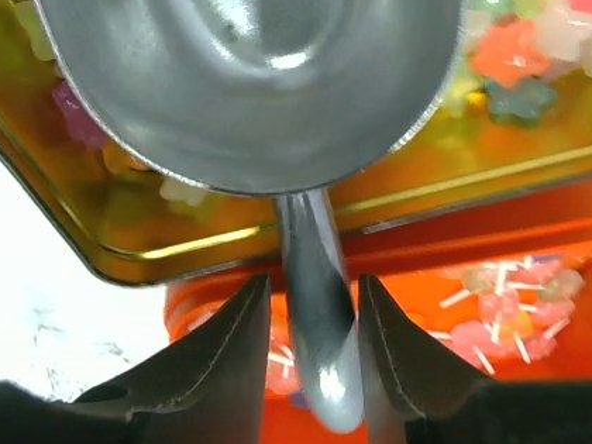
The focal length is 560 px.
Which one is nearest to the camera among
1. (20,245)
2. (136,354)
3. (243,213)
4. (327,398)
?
(327,398)

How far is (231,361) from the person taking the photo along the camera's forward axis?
0.311 ft

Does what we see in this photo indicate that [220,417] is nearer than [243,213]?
Yes

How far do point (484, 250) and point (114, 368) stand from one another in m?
0.208

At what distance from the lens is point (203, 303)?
163mm

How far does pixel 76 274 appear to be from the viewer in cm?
23.6

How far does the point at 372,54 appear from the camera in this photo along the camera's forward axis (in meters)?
0.122

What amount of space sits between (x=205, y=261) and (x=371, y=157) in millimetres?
65

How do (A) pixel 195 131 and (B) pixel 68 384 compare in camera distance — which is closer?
(A) pixel 195 131

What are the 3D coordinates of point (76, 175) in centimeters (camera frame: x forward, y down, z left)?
(15.5, -1.3, 6.0)

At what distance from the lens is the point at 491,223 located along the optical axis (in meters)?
0.171

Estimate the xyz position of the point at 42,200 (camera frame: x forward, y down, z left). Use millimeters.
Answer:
(140, -5, 62)

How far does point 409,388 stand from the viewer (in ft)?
0.246

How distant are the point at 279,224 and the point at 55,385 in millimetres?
214

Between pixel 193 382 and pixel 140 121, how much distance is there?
0.060 m

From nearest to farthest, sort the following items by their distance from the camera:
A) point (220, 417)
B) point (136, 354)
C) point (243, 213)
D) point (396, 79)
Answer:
point (220, 417), point (396, 79), point (243, 213), point (136, 354)

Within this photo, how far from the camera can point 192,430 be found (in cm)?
7.0

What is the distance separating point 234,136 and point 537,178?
90mm

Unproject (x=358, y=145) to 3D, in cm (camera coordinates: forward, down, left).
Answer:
(12.0, -1.7, -1.4)

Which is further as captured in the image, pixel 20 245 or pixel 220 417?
pixel 20 245

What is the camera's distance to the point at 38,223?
0.698ft

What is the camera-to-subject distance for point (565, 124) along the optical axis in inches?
6.39
